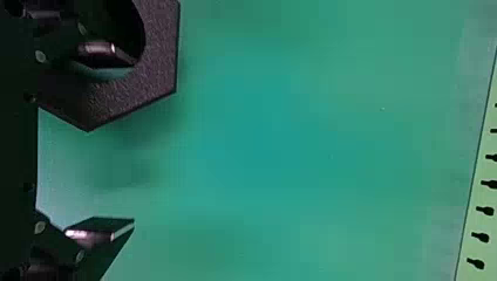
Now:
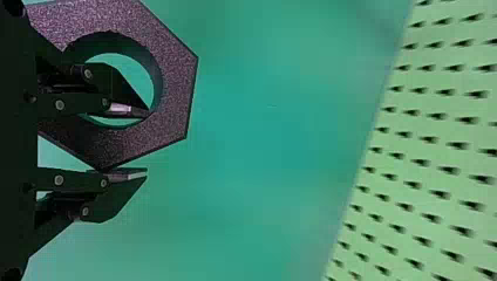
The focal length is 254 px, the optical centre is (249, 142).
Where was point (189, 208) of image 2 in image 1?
[266, 253]
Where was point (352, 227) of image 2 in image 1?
[479, 264]
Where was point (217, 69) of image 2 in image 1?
[289, 76]
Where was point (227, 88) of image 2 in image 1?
[303, 97]
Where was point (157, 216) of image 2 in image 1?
[227, 265]
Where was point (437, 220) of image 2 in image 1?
out of view
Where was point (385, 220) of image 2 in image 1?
out of view
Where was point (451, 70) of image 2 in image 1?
out of view
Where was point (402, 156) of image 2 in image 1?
out of view
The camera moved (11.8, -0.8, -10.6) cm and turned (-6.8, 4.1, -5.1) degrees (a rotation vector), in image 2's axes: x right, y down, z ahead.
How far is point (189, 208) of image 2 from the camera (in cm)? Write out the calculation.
Match in image 1: (266, 253)
Lens distortion: small
Without the rotation = (266, 253) rotated by (6.8, -4.1, 5.1) degrees = (239, 219)
Disparity in x = 239 - 189 = 50 px
Pixels from centre = 239 - 249 = -10 px
Depth = (focal length × move right - pixels from centre × move ahead) / disparity = (254 × 11.8 - (-10) × (-10.6)) / 50 = (2997.2 - 106) / 50 = 2891.2 / 50 = 57.8 cm
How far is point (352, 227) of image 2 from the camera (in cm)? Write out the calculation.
Match in image 1: (479, 264)
Lens distortion: small
Without the rotation = (479, 264) rotated by (6.8, -4.1, 5.1) degrees = (429, 240)
Disparity in x = 429 - 352 = 77 px
Pixels from centre = 429 - 249 = 180 px
Depth = (focal length × move right - pixels from centre × move ahead) / disparity = (254 × 11.8 - 180 × (-10.6)) / 77 = (2997.2 - (-1908)) / 77 = 4905.2 / 77 = 63.7 cm
